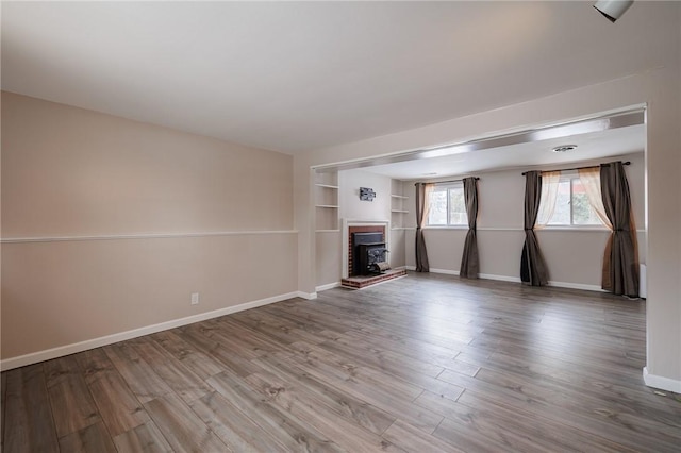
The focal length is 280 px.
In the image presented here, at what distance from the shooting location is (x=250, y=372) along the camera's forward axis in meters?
2.38

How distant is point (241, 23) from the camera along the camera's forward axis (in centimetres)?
163

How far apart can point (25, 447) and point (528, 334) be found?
4.22 meters

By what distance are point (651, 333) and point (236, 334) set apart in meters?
3.75

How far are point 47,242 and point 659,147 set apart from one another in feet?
17.2

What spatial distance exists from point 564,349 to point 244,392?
3042mm

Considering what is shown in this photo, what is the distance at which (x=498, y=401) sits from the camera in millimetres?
1974

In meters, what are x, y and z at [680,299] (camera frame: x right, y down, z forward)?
(2.51, 0.54, 2.06)

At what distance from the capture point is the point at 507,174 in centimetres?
616

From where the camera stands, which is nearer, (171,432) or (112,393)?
(171,432)

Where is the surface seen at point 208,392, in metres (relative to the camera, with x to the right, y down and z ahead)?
(-0.99, 1.24, 2.09)

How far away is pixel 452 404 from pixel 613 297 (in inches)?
186

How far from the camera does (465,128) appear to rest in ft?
9.94

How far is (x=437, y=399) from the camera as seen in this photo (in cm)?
200

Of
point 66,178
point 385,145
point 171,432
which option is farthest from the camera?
point 385,145

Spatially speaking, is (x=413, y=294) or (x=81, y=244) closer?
(x=81, y=244)

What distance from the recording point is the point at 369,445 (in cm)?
159

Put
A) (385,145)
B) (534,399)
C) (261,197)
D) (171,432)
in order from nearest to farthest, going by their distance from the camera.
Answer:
(171,432)
(534,399)
(385,145)
(261,197)

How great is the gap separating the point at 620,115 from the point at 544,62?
0.91 metres

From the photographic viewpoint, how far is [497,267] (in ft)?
20.7

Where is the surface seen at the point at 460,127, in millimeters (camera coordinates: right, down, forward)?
(1311, -1090, 3066)

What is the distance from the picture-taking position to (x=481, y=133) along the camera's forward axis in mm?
2916

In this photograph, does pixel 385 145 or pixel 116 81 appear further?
pixel 385 145
